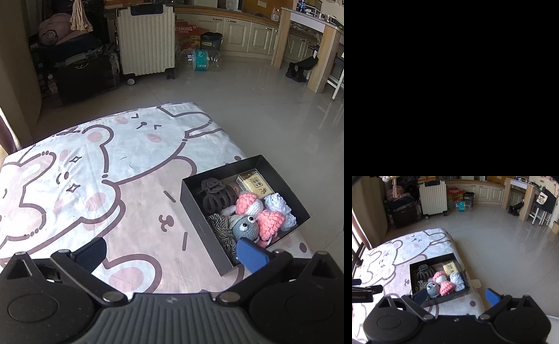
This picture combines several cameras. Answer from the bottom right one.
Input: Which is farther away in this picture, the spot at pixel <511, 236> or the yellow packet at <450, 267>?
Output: The spot at pixel <511, 236>.
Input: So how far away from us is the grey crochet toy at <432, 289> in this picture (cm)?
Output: 33.1 centimetres.
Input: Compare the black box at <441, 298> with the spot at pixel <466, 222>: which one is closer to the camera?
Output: The black box at <441, 298>.
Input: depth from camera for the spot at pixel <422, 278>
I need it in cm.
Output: 37.4 centimetres.
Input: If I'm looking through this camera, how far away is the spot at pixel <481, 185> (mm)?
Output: 1369 millimetres.
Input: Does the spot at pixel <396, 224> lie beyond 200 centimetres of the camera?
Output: Nope.
